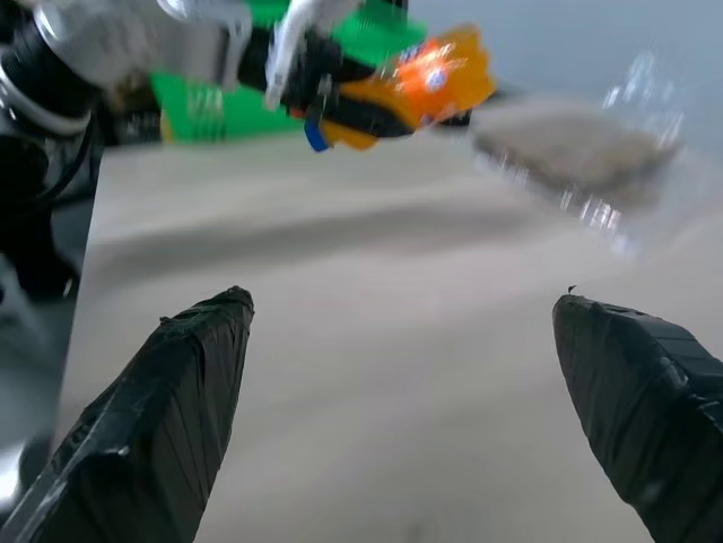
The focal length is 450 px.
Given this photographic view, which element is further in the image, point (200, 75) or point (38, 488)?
point (200, 75)

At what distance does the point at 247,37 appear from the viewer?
0.33m

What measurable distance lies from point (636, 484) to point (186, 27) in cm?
35.3

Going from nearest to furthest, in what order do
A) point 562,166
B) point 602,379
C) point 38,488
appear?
point 38,488, point 602,379, point 562,166

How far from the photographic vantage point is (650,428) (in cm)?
6.7

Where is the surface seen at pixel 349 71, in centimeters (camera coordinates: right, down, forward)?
(-0.6, -15.2, 34.0)

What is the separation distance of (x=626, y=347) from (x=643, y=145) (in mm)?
541

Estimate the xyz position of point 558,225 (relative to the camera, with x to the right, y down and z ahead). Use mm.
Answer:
(201, -45, 443)

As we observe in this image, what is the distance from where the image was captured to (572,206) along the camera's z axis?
1.446 feet

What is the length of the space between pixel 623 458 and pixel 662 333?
2.2 centimetres

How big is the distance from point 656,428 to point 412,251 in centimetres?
34.0

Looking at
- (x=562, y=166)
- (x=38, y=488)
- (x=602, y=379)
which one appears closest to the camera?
(x=38, y=488)

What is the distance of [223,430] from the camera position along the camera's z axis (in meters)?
0.08

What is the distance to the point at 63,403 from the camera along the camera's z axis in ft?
0.93

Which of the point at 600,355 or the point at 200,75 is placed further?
the point at 200,75

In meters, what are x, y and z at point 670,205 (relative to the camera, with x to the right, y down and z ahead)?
(0.312, -0.065, 0.439)

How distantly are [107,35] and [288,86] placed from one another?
0.12 meters

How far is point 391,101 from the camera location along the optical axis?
13.34 inches

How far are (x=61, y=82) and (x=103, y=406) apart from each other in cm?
34.1

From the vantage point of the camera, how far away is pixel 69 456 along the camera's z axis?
5.6 centimetres

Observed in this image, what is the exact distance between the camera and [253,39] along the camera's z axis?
328 millimetres

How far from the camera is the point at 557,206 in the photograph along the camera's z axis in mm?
456

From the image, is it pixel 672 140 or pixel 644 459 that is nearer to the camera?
pixel 644 459
